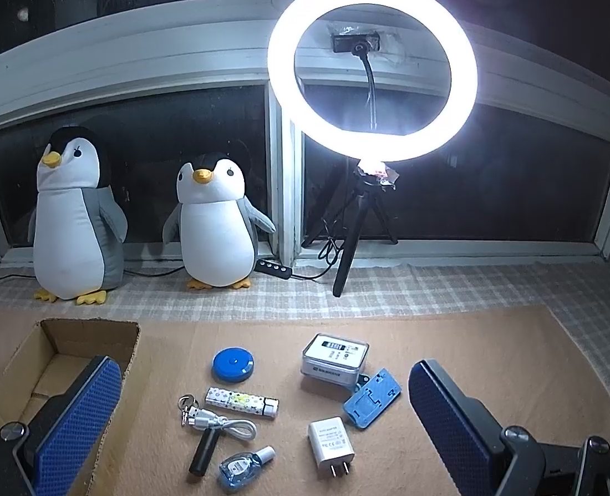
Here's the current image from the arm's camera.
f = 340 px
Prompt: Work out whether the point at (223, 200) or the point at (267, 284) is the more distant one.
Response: point at (267, 284)

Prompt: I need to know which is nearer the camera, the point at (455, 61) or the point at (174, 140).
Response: point at (455, 61)

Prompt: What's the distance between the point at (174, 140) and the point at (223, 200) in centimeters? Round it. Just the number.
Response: 17

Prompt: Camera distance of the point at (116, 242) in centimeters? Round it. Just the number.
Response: 53

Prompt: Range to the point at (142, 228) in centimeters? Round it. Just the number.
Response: 62

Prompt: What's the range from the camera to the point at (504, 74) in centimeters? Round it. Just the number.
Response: 47

